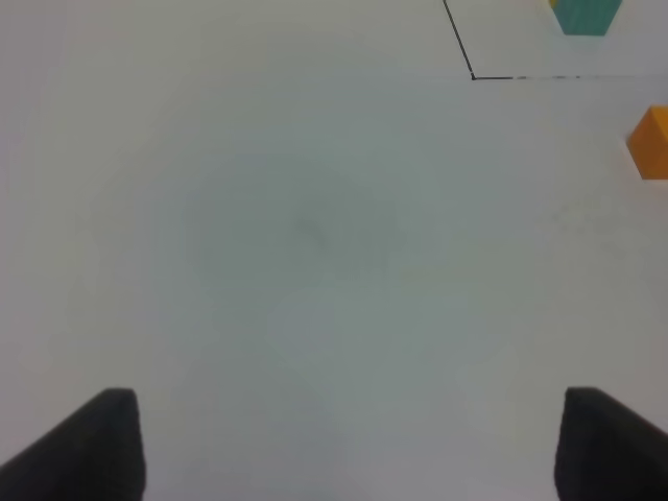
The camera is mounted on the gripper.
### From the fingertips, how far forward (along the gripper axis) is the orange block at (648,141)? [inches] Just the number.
14.8

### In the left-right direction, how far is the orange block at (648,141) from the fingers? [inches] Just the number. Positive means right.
9.2

